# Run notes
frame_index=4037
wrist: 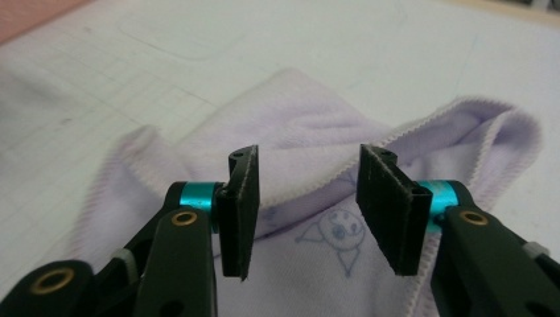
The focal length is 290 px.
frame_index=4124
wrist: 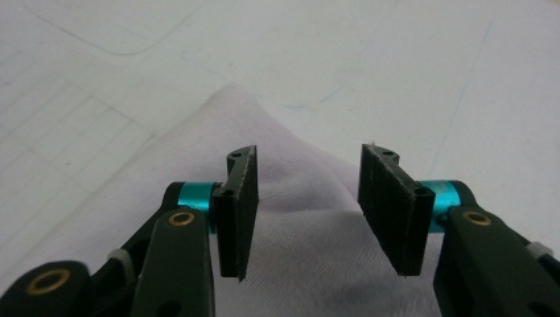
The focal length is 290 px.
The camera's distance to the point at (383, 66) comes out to 7.9 inches.
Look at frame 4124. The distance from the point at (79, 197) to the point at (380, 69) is 8.0 inches.
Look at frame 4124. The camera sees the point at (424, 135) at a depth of 6.9 inches.
